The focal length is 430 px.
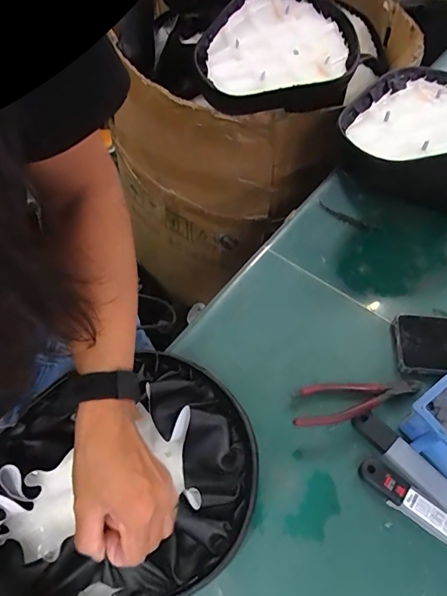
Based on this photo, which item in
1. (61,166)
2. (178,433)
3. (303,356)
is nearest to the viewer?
(61,166)

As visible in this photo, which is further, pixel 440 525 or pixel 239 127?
pixel 239 127

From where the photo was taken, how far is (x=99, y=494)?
1.038 feet

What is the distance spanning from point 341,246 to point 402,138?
165mm

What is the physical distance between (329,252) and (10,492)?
1.564 ft

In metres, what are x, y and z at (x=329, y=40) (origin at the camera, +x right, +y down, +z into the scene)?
(0.186, -0.450, 0.730)

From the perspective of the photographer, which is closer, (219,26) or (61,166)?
(61,166)

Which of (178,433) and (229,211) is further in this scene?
(229,211)

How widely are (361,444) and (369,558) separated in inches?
4.21

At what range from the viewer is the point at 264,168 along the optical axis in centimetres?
78.2

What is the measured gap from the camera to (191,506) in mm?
374

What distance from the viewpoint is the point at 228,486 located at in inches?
15.84

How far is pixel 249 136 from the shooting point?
0.707 metres

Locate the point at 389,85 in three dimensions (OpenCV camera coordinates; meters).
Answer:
(0.245, -0.315, 0.618)

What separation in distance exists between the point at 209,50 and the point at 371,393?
1.933 ft

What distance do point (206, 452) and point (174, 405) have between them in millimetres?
56

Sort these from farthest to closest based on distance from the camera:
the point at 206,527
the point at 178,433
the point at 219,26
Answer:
the point at 219,26 → the point at 178,433 → the point at 206,527

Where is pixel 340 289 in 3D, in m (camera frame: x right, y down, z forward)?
(0.160, -0.012, 0.580)

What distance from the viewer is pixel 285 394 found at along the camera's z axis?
1.627ft

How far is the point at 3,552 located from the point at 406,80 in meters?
0.754

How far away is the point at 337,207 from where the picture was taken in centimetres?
66.5

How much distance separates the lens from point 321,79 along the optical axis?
694 mm

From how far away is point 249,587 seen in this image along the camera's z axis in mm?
410
